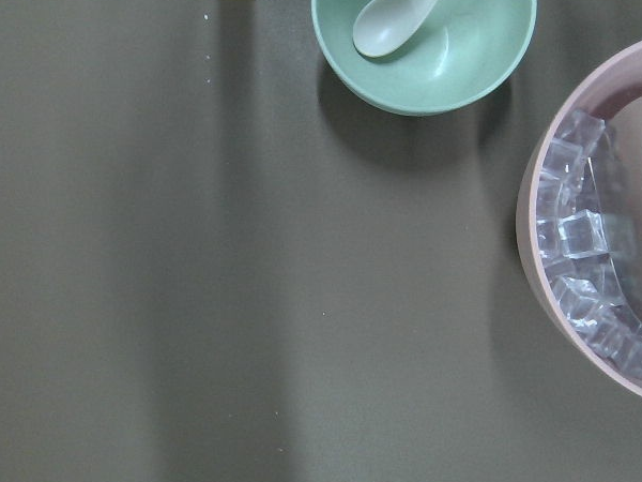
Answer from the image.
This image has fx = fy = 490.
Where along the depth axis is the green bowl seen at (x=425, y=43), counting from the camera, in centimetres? Relative to the camera, the green bowl seen at (x=425, y=43) sits at a depth of 34.8 centimetres.
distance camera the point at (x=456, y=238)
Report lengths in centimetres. The point at (x=456, y=238) sits 34.4 centimetres from the camera.
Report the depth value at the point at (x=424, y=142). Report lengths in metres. From the viewpoint of this photo, the point at (x=424, y=142) is 0.349 metres away.
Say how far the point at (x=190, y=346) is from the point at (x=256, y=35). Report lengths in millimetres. From the point at (x=190, y=346) to the point at (x=256, y=35) it is 224 millimetres.
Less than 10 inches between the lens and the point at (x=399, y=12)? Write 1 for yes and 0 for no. 0
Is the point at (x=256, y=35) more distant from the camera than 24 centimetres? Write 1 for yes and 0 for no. 1
